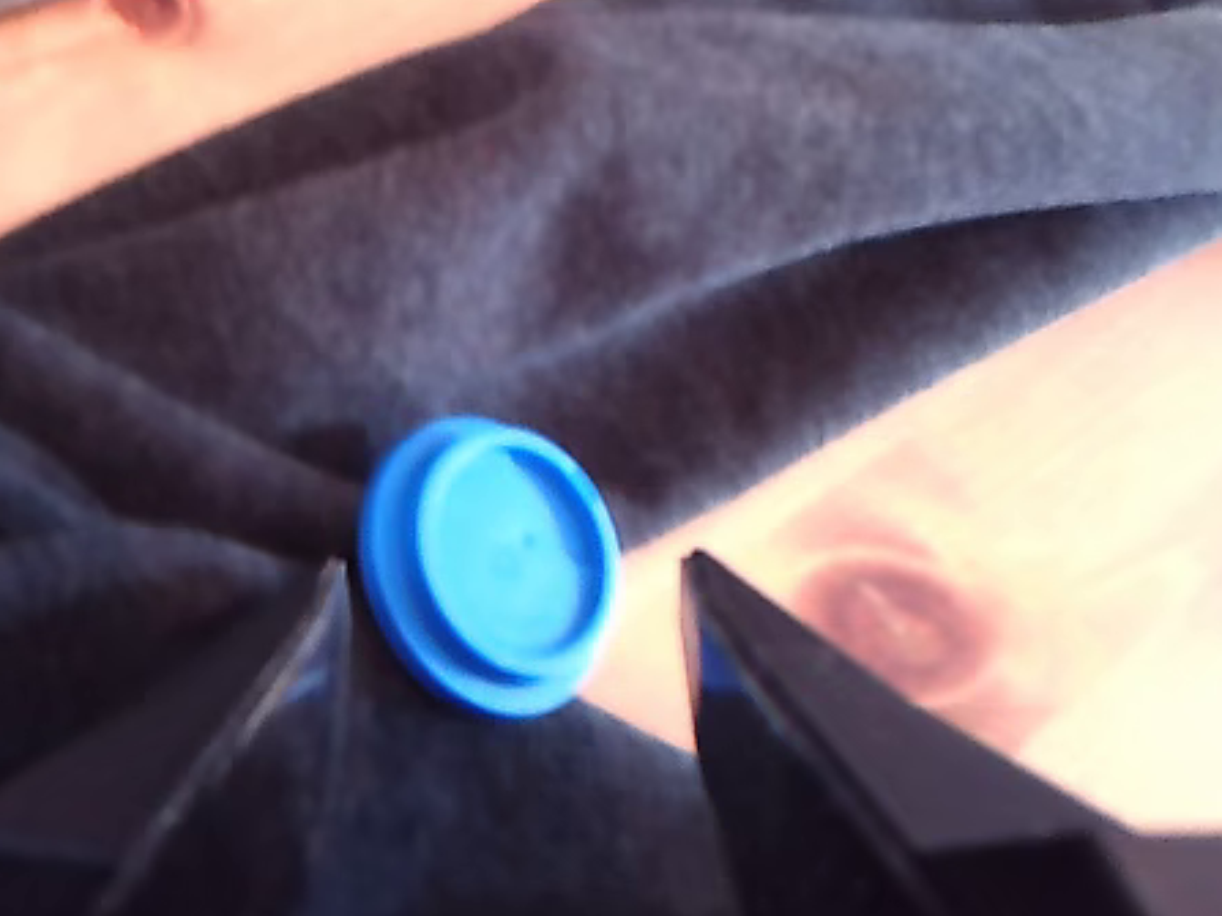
**What distance is there between the blue coffee capsule at (490, 564) and the bare wooden desk at (944, 556)?
Options: 166 mm | 82 mm | 58 mm | 117 mm**
82 mm

